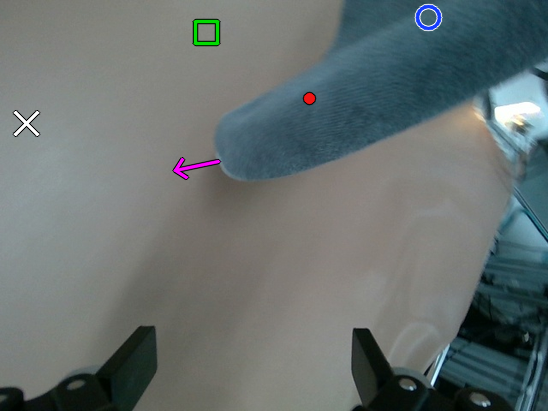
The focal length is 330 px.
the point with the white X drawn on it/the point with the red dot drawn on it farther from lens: point with the white X drawn on it
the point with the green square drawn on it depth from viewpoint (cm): 43.7
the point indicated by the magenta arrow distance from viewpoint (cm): 42.5
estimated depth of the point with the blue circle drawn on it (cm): 23.1
